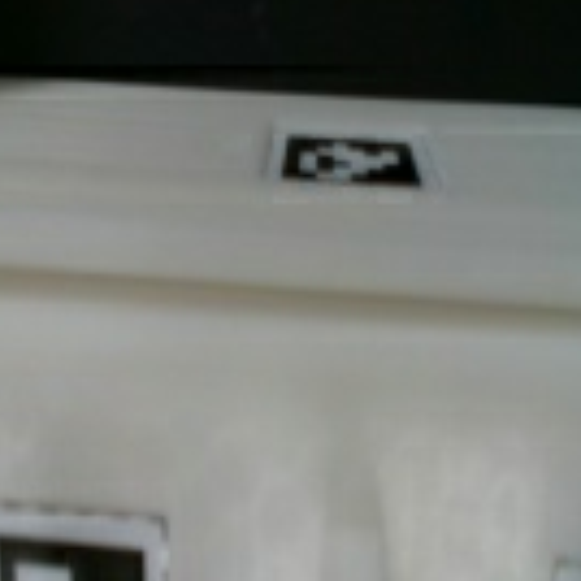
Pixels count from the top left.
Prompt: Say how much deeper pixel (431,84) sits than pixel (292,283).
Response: 5.0 cm

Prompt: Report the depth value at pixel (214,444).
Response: 8.4 cm

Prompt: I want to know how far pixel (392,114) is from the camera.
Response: 12.5 cm

